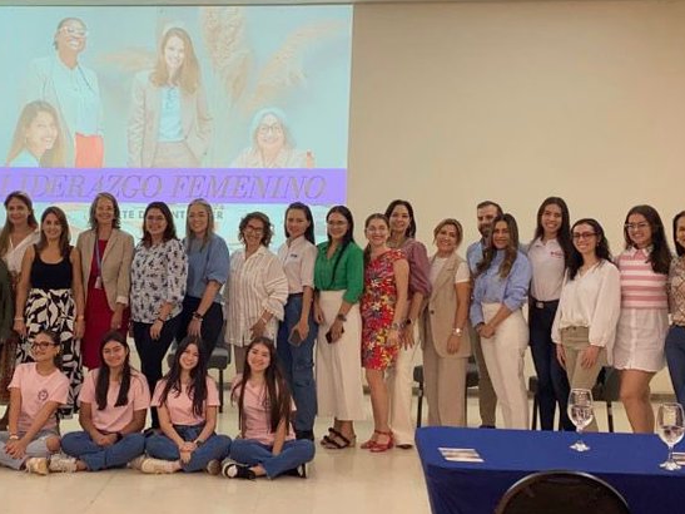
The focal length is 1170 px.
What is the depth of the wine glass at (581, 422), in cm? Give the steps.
Edges: (581, 389), (583, 452)
True size ≈ 18.6 cm
Size in the image = √((583 - 581)² + (452 - 389)²) = 63 px
Depth = focal length · true size / size in the image = 1170 · 18.6 / 63 = 345.4 cm
